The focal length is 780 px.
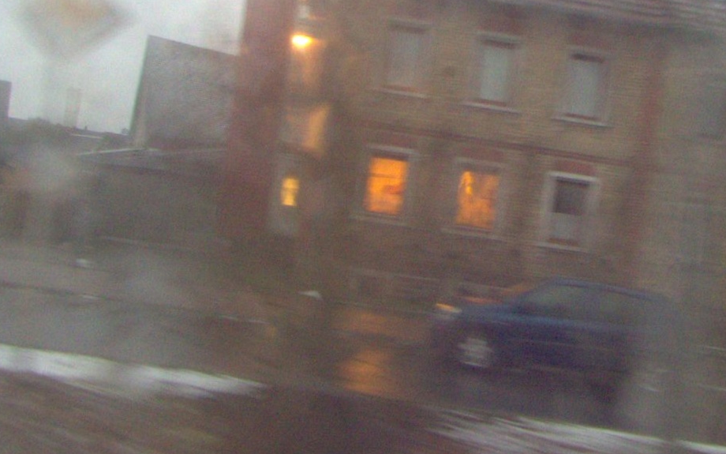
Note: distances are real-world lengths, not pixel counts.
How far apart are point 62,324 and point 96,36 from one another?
5.62 meters

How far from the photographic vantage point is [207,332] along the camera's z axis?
6.38 metres

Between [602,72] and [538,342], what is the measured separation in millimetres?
5132

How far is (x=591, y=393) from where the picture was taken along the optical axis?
34.2 feet

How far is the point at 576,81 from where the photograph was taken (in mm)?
18873

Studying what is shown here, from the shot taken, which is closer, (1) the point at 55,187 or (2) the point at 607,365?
(2) the point at 607,365

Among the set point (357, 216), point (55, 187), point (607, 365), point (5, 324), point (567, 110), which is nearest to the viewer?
point (357, 216)

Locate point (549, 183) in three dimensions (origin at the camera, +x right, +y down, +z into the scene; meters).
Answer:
(4.52, -1.03, 18.42)

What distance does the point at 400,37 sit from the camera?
18.5 feet

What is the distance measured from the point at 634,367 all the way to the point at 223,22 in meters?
4.20

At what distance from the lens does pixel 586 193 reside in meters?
18.5

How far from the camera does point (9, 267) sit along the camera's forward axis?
14932 millimetres

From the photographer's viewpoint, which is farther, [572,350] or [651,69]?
[572,350]

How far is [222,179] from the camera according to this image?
5.44 meters

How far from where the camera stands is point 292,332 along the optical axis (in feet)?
21.3

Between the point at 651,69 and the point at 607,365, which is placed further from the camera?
the point at 607,365

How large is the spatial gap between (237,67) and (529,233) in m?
12.8

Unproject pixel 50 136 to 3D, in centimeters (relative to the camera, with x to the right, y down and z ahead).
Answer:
(-944, -268, 2622)

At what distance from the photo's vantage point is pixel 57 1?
5582mm

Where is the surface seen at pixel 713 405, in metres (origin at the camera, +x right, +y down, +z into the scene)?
(2.73, 1.34, 5.72)

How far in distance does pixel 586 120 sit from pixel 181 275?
14.4m

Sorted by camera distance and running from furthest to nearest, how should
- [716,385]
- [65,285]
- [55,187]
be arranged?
[55,187] > [65,285] > [716,385]

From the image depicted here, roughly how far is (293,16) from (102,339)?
507 centimetres
